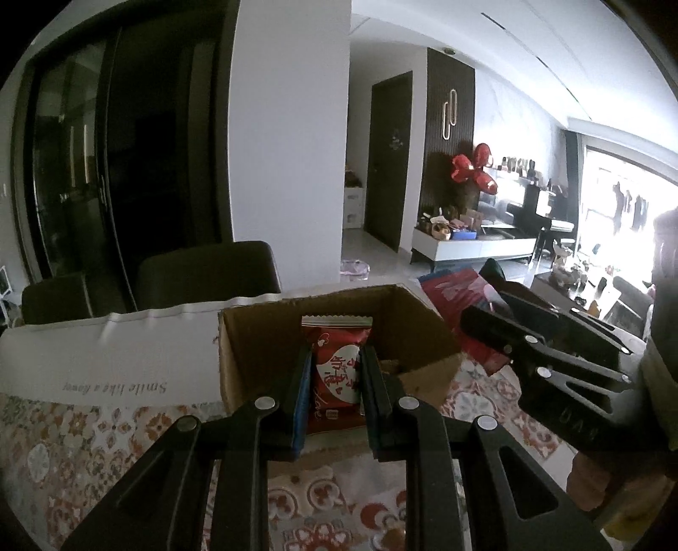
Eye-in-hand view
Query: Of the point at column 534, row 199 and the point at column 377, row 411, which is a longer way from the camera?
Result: the point at column 534, row 199
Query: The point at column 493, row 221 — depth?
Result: approximately 2.71 metres
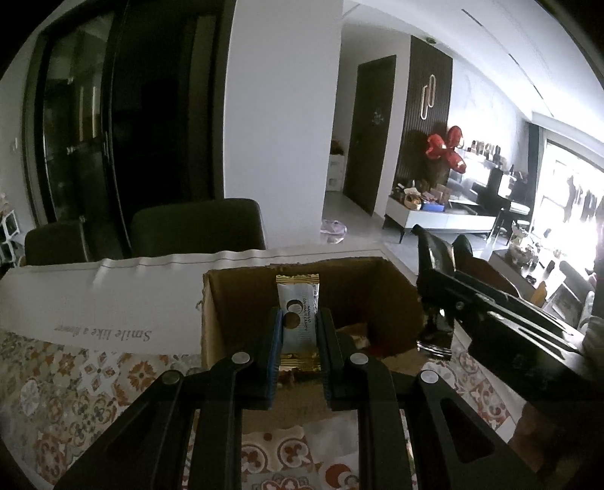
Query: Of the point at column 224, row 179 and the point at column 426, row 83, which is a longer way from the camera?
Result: the point at column 426, row 83
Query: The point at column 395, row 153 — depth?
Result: approximately 2.18 metres
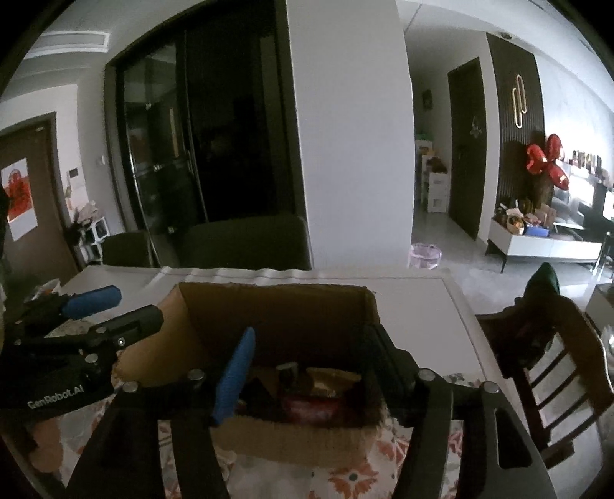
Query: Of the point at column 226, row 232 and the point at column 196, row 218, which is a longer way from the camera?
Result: the point at column 196, row 218
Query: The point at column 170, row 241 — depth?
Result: approximately 1.66 metres
